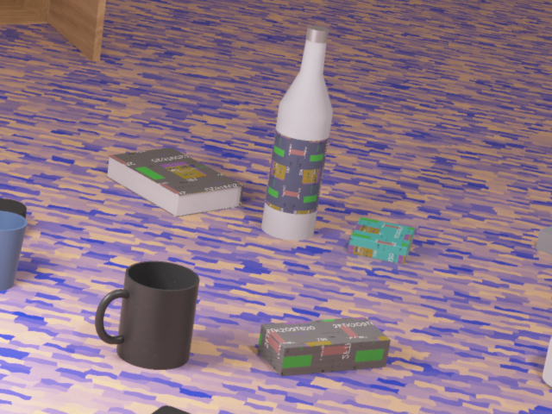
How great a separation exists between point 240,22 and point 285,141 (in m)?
1.28

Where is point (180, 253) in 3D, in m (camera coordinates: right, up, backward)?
(-0.129, -0.063, -2.117)

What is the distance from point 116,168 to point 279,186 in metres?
0.28

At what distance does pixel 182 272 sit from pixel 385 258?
460 millimetres

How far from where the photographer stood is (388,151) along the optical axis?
2.68 metres

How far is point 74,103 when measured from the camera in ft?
8.83

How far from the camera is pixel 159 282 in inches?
71.96

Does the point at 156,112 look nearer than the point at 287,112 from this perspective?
No

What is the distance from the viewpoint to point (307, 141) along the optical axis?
7.120 feet

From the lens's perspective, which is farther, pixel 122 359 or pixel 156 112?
pixel 156 112

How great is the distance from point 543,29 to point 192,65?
3.686 feet

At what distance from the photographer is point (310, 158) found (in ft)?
7.16

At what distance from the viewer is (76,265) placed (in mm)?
2028

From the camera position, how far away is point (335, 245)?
2.23 m

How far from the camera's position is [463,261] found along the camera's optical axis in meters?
2.24

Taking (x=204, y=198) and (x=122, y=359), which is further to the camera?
(x=204, y=198)

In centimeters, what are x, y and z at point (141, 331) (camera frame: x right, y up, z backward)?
(-15.2, -14.1, -176.3)
